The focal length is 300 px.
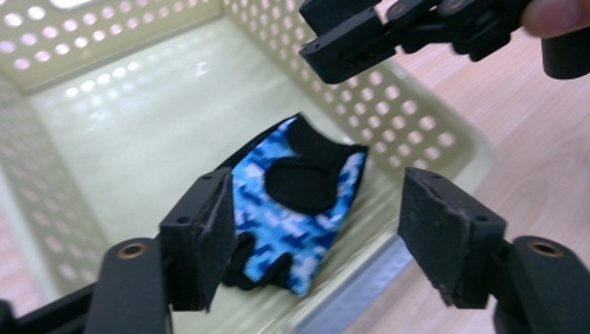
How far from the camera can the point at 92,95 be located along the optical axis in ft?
0.82

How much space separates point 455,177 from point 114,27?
0.941 ft

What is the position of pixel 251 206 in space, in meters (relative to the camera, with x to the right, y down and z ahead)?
(-0.028, 0.026, 0.197)

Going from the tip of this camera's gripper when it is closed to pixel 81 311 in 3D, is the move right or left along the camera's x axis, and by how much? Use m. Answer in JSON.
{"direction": "left", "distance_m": 0.055}

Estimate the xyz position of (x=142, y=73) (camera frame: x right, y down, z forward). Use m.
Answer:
(-0.134, -0.083, 0.267)

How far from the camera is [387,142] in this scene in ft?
0.74

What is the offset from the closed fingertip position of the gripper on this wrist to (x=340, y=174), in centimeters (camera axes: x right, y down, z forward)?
(2.1, -0.1, 9.6)

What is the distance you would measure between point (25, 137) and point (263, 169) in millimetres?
148

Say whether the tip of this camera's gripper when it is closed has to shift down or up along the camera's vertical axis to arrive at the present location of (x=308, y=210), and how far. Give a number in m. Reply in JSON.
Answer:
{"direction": "down", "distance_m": 0.022}

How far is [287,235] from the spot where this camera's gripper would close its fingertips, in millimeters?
86

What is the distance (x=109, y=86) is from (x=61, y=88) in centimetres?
3.6

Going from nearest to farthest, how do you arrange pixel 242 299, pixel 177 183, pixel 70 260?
1. pixel 70 260
2. pixel 242 299
3. pixel 177 183

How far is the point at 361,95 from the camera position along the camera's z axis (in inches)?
8.68

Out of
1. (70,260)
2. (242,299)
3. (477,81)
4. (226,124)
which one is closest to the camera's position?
(70,260)

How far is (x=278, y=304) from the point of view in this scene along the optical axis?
192 mm

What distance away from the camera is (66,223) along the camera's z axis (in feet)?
0.52

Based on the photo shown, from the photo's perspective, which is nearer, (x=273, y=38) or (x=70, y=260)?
(x=70, y=260)

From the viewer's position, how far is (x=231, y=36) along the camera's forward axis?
0.984ft

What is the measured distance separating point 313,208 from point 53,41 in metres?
0.24

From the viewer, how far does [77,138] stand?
230 mm

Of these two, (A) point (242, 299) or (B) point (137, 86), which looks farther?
(B) point (137, 86)

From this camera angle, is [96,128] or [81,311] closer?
[81,311]

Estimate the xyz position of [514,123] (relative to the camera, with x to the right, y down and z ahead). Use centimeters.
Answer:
(21.2, -4.1, 28.7)

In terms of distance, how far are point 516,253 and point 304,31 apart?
0.21 metres

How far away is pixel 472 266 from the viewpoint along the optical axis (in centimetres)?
6.9

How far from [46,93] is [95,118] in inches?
1.92

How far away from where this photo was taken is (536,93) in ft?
1.01
